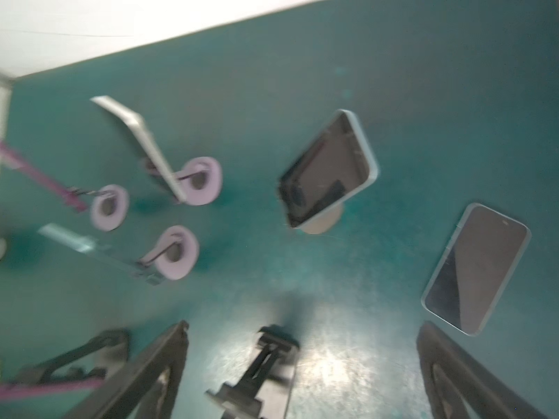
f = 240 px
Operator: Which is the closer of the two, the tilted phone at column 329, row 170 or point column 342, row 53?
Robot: I'd say the tilted phone at column 329, row 170.
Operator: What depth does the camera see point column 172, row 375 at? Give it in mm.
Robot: I'd say 93 mm.
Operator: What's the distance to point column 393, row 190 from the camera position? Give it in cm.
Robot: Looks like 33.3 cm.
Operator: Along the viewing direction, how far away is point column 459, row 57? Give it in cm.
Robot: 32.5 cm from the camera.
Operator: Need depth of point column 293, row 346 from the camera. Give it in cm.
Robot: Somewhere near 34.6 cm.
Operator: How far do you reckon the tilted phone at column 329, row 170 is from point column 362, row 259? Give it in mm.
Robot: I'd say 152 mm.
